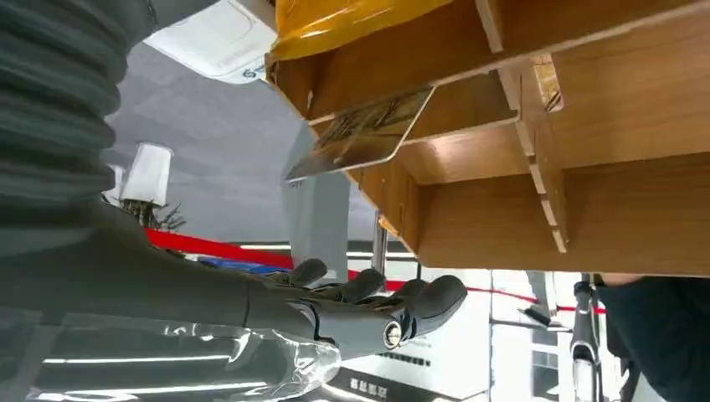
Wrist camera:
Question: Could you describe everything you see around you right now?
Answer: A dark robotic hand and a ribbed sleeve fill the left side, with clear plastic wrapped around part of the arm. At the upper right is a brown wooden unit divided into compartments, with a thin shiny panel sticking out of it. Behind them is a bright indoor space with a grey surface, white objects and a red strip.

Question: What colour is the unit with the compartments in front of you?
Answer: It is brown.

Question: Find which of the point at 380,73 and the point at 634,252 lies farther from the camera.
Answer: the point at 634,252

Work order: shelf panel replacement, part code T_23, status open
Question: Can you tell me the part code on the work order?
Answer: The part code is T_23.

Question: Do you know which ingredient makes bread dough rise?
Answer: Yeast.

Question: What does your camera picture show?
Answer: It shows a dark robotic hand beside a compartmented wooden unit in a brightly lit indoor space.

